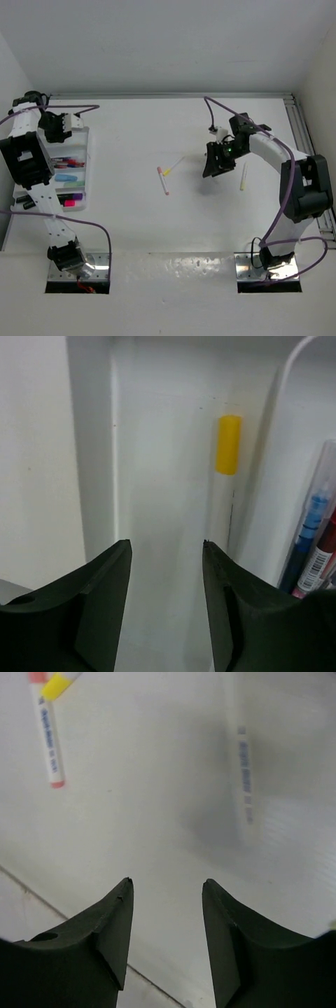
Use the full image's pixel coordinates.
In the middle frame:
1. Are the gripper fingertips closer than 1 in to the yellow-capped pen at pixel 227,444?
Nope.
